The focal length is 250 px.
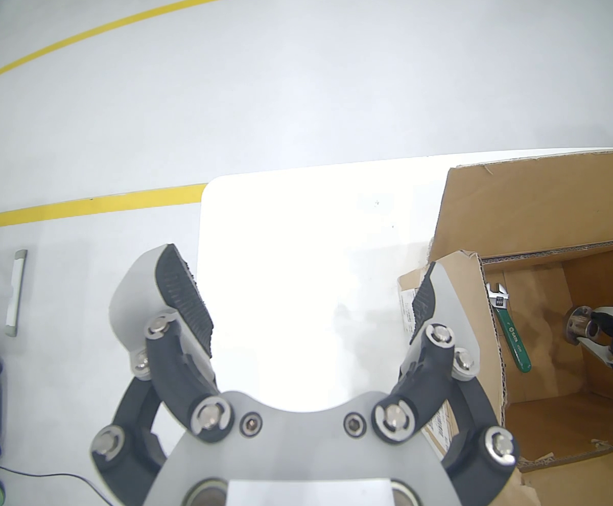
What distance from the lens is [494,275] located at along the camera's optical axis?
0.416 metres

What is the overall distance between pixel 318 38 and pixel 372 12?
1.206 feet

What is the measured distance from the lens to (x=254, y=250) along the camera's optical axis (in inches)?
19.10

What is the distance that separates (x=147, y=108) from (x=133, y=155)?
31.4 cm

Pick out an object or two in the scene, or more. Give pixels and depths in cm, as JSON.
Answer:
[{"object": "box", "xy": [545, 211], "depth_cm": 23.4}]

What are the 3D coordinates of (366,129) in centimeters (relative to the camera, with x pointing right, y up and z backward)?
(29.8, 62.0, -120.9)

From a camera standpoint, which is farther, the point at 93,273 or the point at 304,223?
the point at 93,273

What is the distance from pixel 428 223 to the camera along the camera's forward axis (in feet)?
1.491

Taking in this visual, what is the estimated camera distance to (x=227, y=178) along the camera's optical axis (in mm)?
524

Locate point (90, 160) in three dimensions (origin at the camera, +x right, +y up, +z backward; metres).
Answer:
(-1.300, 0.554, -1.389)

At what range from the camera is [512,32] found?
4.070 feet

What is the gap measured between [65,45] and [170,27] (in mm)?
935

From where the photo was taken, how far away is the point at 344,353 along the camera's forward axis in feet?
1.410

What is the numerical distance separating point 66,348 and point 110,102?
146.6 centimetres

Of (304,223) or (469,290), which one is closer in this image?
(469,290)

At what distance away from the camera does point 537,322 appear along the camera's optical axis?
0.391 meters

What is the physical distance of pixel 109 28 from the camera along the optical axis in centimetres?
159.3

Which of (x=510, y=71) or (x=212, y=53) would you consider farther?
(x=212, y=53)
